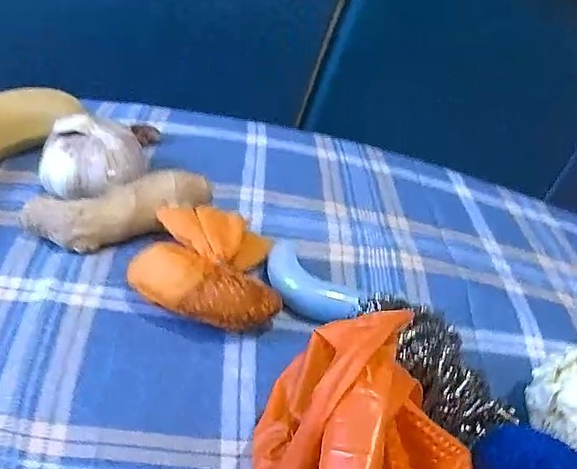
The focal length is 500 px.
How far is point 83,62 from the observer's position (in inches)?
17.68

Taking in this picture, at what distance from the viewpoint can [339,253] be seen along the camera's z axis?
0.255 metres

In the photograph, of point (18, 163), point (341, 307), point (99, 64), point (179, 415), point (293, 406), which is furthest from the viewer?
point (99, 64)

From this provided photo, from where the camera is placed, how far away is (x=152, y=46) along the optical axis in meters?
0.463

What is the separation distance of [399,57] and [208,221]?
1.350 feet

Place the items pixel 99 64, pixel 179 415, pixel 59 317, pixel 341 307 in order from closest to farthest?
pixel 179 415, pixel 59 317, pixel 341 307, pixel 99 64

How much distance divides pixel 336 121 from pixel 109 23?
0.928ft

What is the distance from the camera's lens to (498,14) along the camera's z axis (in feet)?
1.726

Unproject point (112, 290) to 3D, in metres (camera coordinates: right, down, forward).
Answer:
(-0.075, 0.021, 0.204)

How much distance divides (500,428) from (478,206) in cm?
22.0

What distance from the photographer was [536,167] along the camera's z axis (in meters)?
0.727

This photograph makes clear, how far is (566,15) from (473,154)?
0.246 m

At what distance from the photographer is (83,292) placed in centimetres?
19.8

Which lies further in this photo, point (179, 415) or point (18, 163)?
point (18, 163)

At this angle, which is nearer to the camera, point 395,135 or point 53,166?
point 53,166

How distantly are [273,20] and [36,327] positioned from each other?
1.323ft

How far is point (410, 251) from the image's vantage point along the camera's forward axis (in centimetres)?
27.2

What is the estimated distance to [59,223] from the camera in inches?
8.23

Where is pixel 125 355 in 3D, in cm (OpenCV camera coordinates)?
(-6.3, 4.3, 18.0)

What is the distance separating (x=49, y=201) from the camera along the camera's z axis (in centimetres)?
21.4

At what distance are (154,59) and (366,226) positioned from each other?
1.042 ft

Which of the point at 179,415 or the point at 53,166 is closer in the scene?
the point at 179,415

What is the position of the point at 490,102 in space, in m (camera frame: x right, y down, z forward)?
(0.259, -0.189, 0.619)
